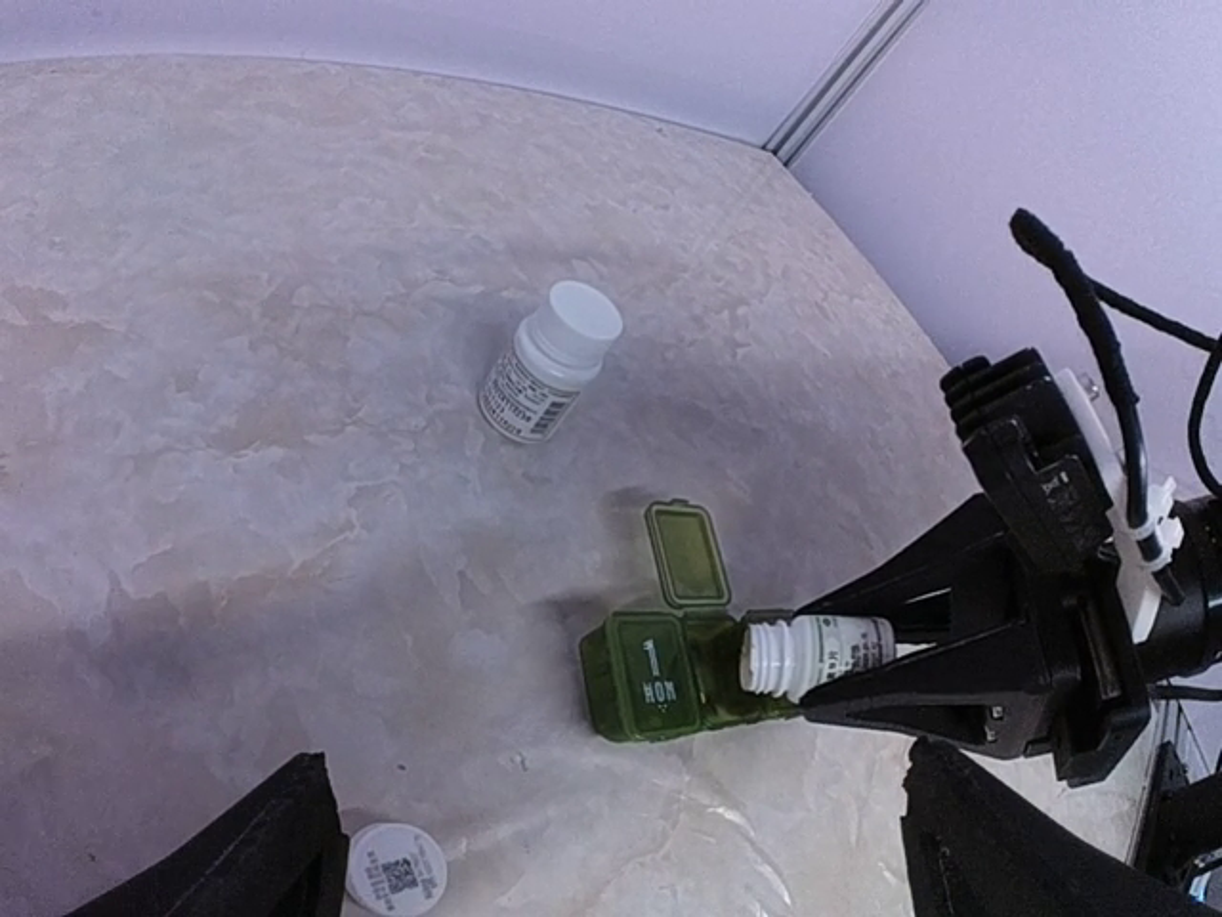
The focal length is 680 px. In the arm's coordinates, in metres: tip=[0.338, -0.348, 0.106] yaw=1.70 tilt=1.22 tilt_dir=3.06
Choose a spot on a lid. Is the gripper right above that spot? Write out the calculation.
Lid: at (684, 549)
Spot straight below the gripper: (441, 851)
Error right in the image ~ 0.069 m
Error up in the image ~ 0.108 m
Image right, in the arm's axes = (cos(yaw), sin(yaw)) = (cos(1.70), sin(1.70)) = (-0.129, 0.992)
Image up, in the arm's axes = (-sin(yaw), cos(yaw)) = (-0.992, -0.129)
Move = error right * image right + error up * image up = 0.069 * (-0.129, 0.992) + 0.108 * (-0.992, -0.129) = (-0.116, 0.055) m
Goal = tip + move = (0.338, -0.348) + (-0.116, 0.055) = (0.222, -0.293) m
Length of the move = sqrt((-0.116)**2 + 0.055**2) = 0.128 m
Lined up (within 0.02 m)? 0.128 >= 0.02, so no
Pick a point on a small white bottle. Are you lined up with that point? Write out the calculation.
Small white bottle: at (537, 381)
Spot straight below the gripper: (441, 851)
Error right in the image ~ 0.003 m
Error up in the image ~ 0.148 m
Image right, in the arm's axes = (cos(yaw), sin(yaw)) = (cos(1.70), sin(1.70)) = (-0.129, 0.992)
Image up, in the arm's axes = (-sin(yaw), cos(yaw)) = (-0.992, -0.129)
Move = error right * image right + error up * image up = 0.003 * (-0.129, 0.992) + 0.148 * (-0.992, -0.129) = (-0.147, -0.016) m
Goal = tip + move = (0.338, -0.348) + (-0.147, -0.016) = (0.191, -0.364) m
Length of the move = sqrt((-0.147)**2 + (-0.016)**2) = 0.148 m
Lined up (within 0.02 m)? 0.148 >= 0.02, so no
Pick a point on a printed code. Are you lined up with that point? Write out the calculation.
Printed code: at (401, 877)
Spot straight below the gripper: (441, 851)
Error right in the image ~ -0.013 m
Error up in the image ~ -0.010 m
Image right, in the arm's axes = (cos(yaw), sin(yaw)) = (cos(1.70), sin(1.70)) = (-0.129, 0.992)
Image up, in the arm's axes = (-sin(yaw), cos(yaw)) = (-0.992, -0.129)
Move = error right * image right + error up * image up = -0.013 * (-0.129, 0.992) + (-0.010) * (-0.992, -0.129) = (0.012, -0.012) m
Goal = tip + move = (0.338, -0.348) + (0.012, -0.012) = (0.350, -0.360) m
Length of the move = sqrt(0.012**2 + (-0.012)**2) = 0.017 m
Lined up (within 0.02 m)? 0.017 < 0.02, so yes
